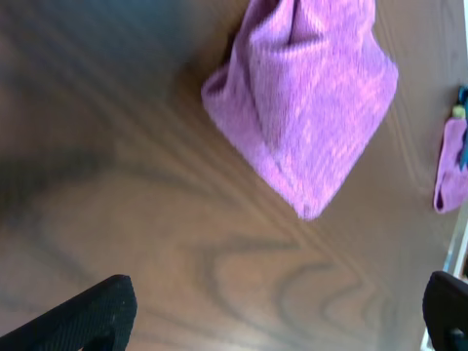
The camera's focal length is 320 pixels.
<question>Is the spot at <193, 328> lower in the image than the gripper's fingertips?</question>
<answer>Yes.</answer>
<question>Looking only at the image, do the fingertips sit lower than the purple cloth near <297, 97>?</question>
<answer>Yes.</answer>
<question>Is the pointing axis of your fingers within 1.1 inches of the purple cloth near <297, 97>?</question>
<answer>No.</answer>
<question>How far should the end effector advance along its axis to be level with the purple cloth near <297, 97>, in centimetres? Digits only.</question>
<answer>9.7</answer>
